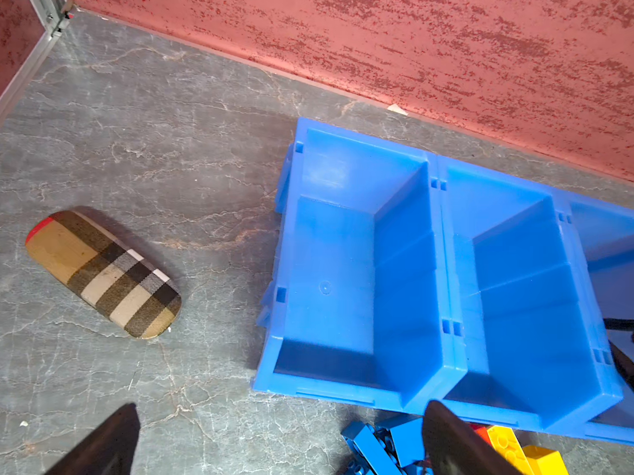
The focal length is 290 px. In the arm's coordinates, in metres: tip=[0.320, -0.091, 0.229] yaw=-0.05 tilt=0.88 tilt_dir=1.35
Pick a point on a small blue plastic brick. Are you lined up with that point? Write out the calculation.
Small blue plastic brick: at (358, 435)
Spot straight below the gripper: (237, 392)
Error right in the image ≈ 0.115 m
Error up in the image ≈ -0.034 m
Image right, in the arm's axes = (cos(yaw), sin(yaw)) = (cos(-0.05), sin(-0.05)) = (0.999, -0.050)
Image up, in the arm's axes = (-sin(yaw), cos(yaw)) = (0.050, 0.999)
Move = error right · image right + error up · image up = 0.115 · (0.999, -0.050) + (-0.034) · (0.050, 0.999) = (0.113, -0.040) m
Target = tip + move = (0.320, -0.091) + (0.113, -0.040) = (0.433, -0.131) m
Length of the move = √(0.113² + (-0.040)²) = 0.120 m
Lined up (within 0.02 m)? 0.120 ≥ 0.02, so no
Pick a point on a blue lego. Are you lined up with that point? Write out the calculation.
Blue lego: at (399, 429)
Spot straight below the gripper: (237, 392)
Error right in the image ≈ 0.158 m
Error up in the image ≈ -0.032 m
Image right, in the arm's axes = (cos(yaw), sin(yaw)) = (cos(-0.05), sin(-0.05)) = (0.999, -0.050)
Image up, in the arm's axes = (-sin(yaw), cos(yaw)) = (0.050, 0.999)
Move = error right · image right + error up · image up = 0.158 · (0.999, -0.050) + (-0.032) · (0.050, 0.999) = (0.156, -0.040) m
Target = tip + move = (0.320, -0.091) + (0.156, -0.040) = (0.476, -0.131) m
Length of the move = √(0.156² + (-0.040)²) = 0.161 m
Lined up (within 0.02 m)? 0.161 ≥ 0.02, so no
